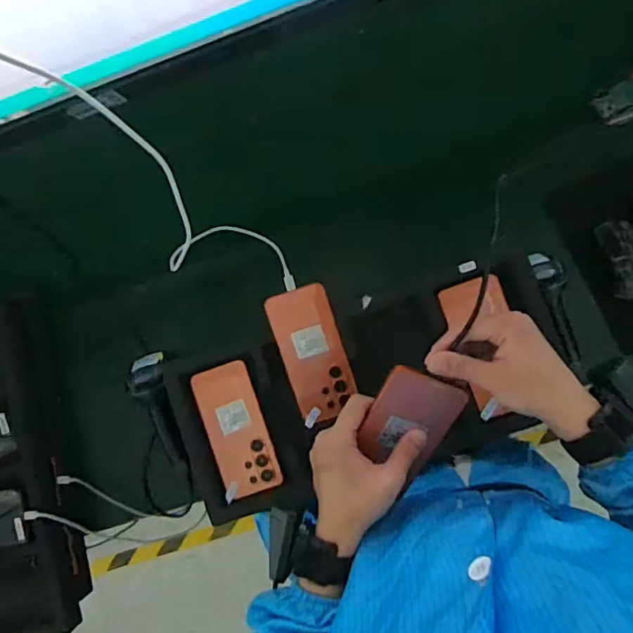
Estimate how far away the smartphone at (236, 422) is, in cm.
68.8
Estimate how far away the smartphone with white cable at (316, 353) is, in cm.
67.0
